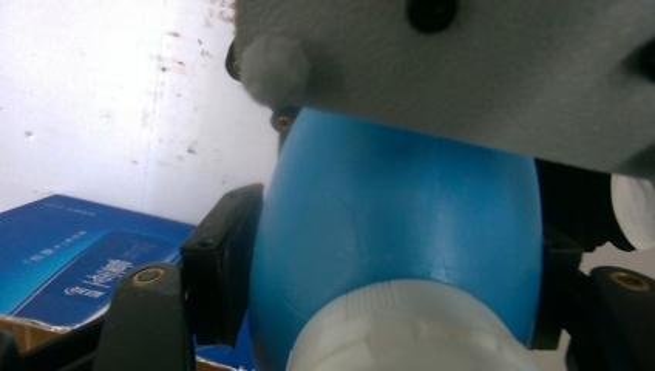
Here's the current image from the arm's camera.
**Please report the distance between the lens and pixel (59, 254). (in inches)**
9.7 inches from the camera.

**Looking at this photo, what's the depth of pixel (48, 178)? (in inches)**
Pixel (48, 178) sits about 13.1 inches away.

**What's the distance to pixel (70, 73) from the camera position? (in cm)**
Maybe 30.5 centimeters.

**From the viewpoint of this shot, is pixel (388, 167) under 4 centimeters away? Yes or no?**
no

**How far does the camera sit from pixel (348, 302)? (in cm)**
The camera is 6.3 centimeters from pixel (348, 302).

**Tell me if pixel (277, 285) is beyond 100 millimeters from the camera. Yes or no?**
no

